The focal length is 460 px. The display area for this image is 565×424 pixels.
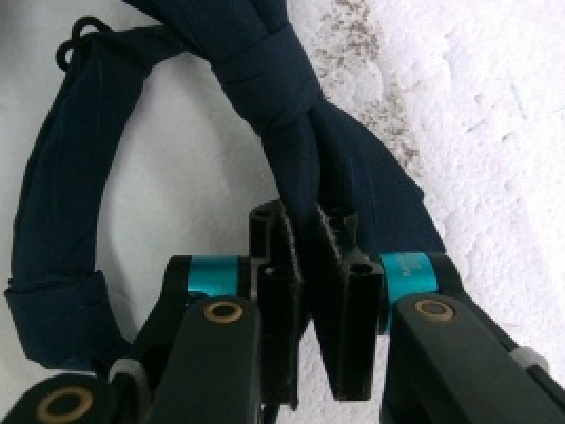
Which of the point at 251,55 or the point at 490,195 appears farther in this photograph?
the point at 490,195

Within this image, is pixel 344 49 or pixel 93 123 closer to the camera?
pixel 93 123

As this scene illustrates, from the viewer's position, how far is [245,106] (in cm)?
9.0

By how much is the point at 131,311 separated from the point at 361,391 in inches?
2.31

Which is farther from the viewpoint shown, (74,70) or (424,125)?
(424,125)

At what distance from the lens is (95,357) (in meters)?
0.088

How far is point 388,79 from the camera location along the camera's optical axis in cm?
12.4

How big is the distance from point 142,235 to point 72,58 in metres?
0.044

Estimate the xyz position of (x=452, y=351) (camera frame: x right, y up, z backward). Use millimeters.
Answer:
(23, -19, -62)

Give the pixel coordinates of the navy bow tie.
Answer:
(268, 62)

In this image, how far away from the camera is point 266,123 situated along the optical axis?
91mm

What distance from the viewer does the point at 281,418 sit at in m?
0.123

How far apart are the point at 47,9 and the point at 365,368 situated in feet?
0.352

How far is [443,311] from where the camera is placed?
7.2 cm

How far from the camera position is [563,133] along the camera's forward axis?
13.5cm

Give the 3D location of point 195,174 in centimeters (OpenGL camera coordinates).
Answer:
(-2.2, 1.0, -11.5)

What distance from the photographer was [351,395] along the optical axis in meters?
0.087
